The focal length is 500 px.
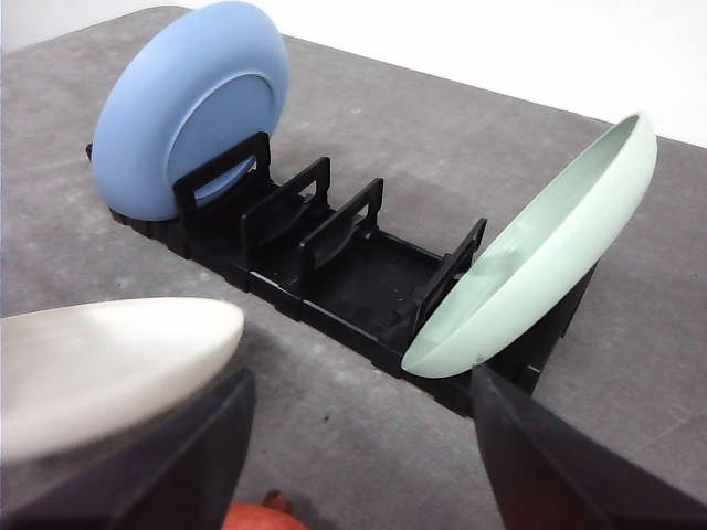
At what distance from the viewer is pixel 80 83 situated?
0.688m

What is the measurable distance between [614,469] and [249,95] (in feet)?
1.272

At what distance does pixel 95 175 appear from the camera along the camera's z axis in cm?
35.4

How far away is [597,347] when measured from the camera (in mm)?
379

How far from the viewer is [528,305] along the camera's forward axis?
0.726ft

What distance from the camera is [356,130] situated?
0.613 metres

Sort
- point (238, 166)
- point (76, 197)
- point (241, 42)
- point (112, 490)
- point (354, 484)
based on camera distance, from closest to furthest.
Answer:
point (112, 490) < point (354, 484) < point (241, 42) < point (238, 166) < point (76, 197)

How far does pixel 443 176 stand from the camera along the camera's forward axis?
1.789 feet

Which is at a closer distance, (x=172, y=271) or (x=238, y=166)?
(x=172, y=271)

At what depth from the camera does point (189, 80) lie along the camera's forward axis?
1.094 ft

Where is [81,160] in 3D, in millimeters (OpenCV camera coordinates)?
(-308, -112, 548)

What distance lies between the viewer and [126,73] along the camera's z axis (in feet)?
1.044

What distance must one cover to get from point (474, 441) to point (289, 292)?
168mm

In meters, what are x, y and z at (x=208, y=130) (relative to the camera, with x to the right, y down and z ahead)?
(-0.119, -0.102, 0.385)

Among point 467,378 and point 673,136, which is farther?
point 673,136

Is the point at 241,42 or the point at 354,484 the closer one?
the point at 354,484

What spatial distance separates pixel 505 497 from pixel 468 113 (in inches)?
24.00

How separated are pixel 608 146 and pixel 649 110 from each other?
37.7 centimetres

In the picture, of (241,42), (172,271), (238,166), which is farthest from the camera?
(238,166)

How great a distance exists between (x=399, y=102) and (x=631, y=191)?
0.489 m

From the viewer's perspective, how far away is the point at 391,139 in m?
0.601

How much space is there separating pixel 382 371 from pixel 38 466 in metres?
0.223

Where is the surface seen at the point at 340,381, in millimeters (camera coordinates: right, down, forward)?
(-16, 83, 353)
